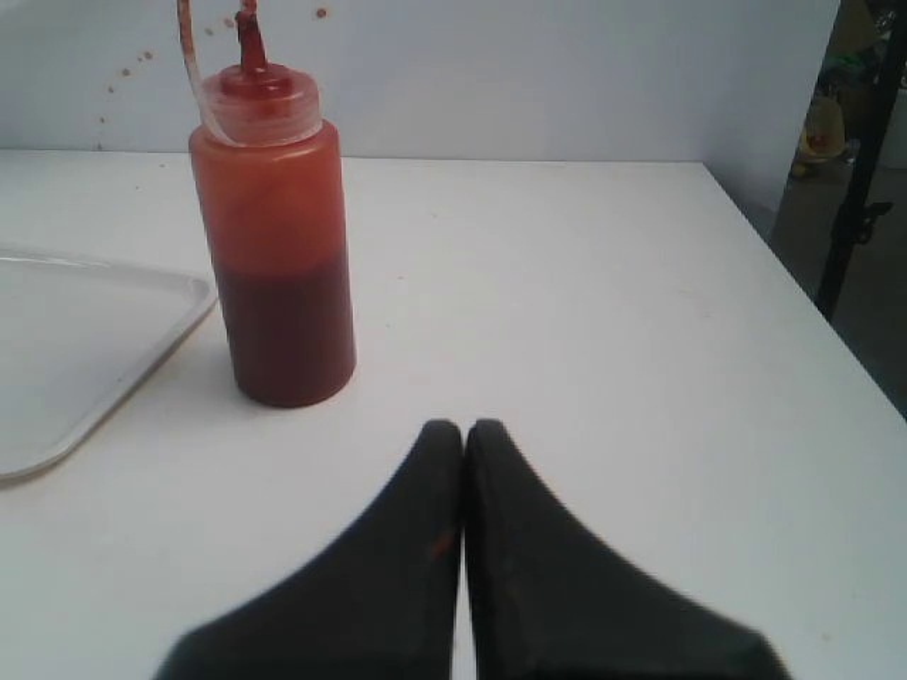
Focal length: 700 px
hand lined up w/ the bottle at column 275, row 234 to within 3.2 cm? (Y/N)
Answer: N.
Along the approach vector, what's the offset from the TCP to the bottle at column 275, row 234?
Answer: 21.6 cm.
